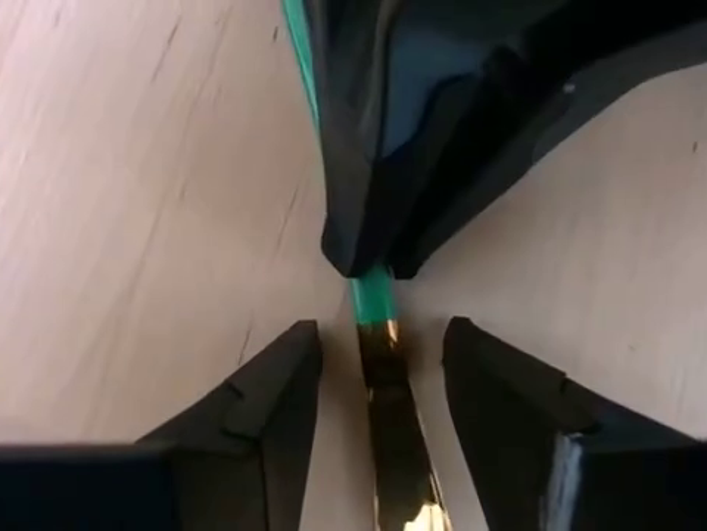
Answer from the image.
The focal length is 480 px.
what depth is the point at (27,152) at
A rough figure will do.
Depth: 9 centimetres.
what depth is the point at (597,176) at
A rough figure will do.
Depth: 10 centimetres.
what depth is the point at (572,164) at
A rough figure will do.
Depth: 10 centimetres.
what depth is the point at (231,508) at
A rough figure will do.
Depth: 5 centimetres.
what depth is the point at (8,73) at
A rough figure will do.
Depth: 9 centimetres.
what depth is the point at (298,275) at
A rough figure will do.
Depth: 9 centimetres.
